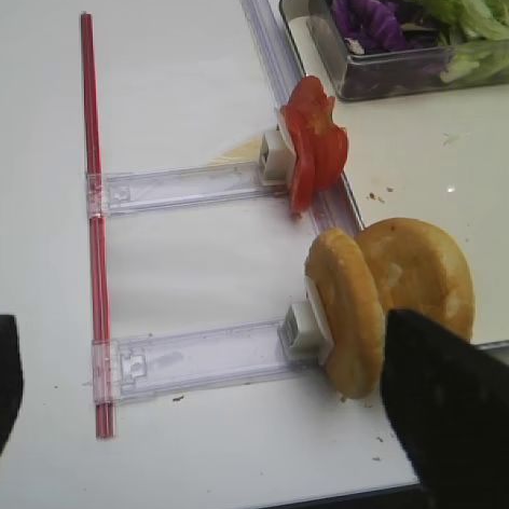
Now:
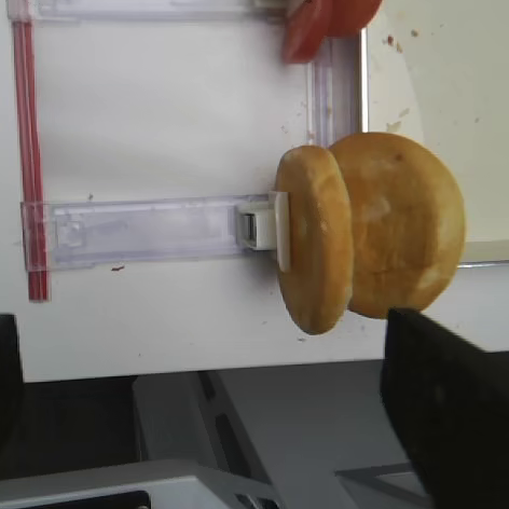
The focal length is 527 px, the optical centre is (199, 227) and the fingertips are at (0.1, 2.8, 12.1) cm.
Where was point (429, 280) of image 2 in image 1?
[454, 308]
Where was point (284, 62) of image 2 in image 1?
[293, 220]
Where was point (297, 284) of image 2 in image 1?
[341, 350]
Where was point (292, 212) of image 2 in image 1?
[322, 294]
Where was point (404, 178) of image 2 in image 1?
[402, 239]
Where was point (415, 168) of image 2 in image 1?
[406, 228]
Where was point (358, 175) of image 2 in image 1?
[370, 257]
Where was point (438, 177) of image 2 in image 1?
[426, 227]
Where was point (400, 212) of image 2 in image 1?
[410, 267]
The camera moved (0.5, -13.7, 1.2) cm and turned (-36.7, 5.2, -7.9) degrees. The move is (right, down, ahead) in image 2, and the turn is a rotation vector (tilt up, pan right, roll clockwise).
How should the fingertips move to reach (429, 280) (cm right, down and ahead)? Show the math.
Same point in image 1: (454, 308)
Lens distortion: small
With the camera's turn undone = (454, 308) rotated by (36.7, -5.2, 7.9) degrees = (427, -12)
Shift in y = -12 - 280 = -292 px
Pixels from centre = -12 - 227 = -239 px
Depth = (focal length × move down - pixels from centre × move ahead) / shift = (527 × (-13.7) - (-239) × 1.2) / (-292) = (-7219.9 - (-286.8)) / (-292) = -6933.1 / (-292) = 23.7 cm
Right of the camera = (x - centre x) × depth / focal length = (429 - 199) × 23.7 / 527 = 10.3 cm
Down from the camera = (y - centre y) × depth / focal length = (280 - 227) × 23.7 / 527 = 2.4 cm
From the fingertips = (right, down, depth) - fingertips = (10.3, 2.4, 23.7) - (0.1, 2.8, 12.1) = (10.2, -0.4, 11.6) cm
Between the fingers? no
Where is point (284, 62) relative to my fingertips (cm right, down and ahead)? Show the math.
Same point in image 1: (293, 220)
Lens distortion: small
With the camera's turn undone = (293, 220) rotated by (36.7, -5.2, 7.9) degrees = (287, -158)
Shift in y = -158 - 62 = -220 px
Pixels from centre = -158 - 227 = -385 px
Depth = (focal length × move down - pixels from centre × move ahead) / shift = (527 × (-13.7) - (-385) × 1.2) / (-220) = (-7219.9 - (-462)) / (-220) = -6757.9 / (-220) = 30.7 cm
Right of the camera = (x - centre x) × depth / focal length = (284 - 199) × 30.7 / 527 = 5.0 cm
Down from the camera = (y - centre y) × depth / focal length = (62 - 227) × 30.7 / 527 = -9.6 cm
From the fingertips = (right, down, depth) - fingertips = (5.0, -9.6, 30.7) - (0.1, 2.8, 12.1) = (4.9, -12.4, 18.6) cm
Between the fingers? no
